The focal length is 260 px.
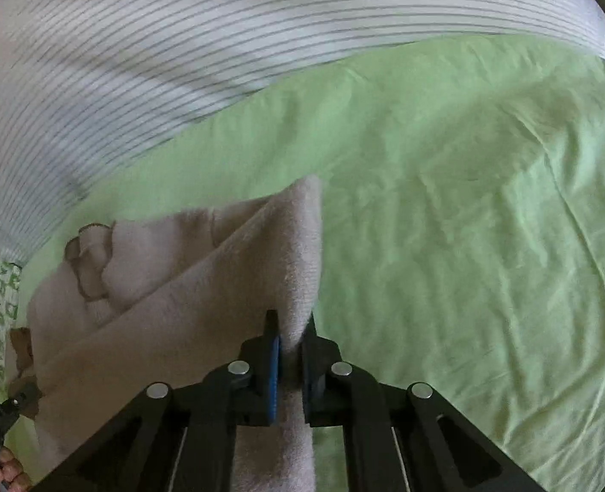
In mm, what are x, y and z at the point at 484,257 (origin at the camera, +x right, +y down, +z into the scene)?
(99, 5, 118)

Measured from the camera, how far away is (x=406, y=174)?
152mm

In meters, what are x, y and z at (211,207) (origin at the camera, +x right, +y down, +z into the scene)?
(-0.067, -0.029, 0.185)

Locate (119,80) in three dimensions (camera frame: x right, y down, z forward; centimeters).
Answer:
(-14.2, -13.4, 13.9)

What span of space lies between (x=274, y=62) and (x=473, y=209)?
0.565ft

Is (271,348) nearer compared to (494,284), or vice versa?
(271,348)

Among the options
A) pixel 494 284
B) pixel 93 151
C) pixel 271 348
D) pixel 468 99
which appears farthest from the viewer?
pixel 93 151

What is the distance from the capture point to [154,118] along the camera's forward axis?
0.590 ft

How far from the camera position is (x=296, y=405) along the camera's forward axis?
9.0 cm

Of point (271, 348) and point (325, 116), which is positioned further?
point (325, 116)

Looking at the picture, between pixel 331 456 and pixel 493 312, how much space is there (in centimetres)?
11.1

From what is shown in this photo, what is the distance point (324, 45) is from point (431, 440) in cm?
23.0

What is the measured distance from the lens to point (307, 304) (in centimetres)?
10.8

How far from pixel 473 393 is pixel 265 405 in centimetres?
10.4

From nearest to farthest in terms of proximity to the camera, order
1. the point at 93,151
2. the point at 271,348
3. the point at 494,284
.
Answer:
the point at 271,348
the point at 494,284
the point at 93,151

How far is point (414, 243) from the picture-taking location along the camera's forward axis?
136 millimetres

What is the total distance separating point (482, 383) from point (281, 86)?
232 mm

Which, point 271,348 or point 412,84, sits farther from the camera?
point 412,84

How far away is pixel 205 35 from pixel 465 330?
0.807ft

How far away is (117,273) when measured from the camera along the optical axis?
0.178 meters

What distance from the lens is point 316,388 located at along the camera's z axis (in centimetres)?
7.3

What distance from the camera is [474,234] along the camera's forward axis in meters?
0.124

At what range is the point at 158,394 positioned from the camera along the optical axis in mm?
60
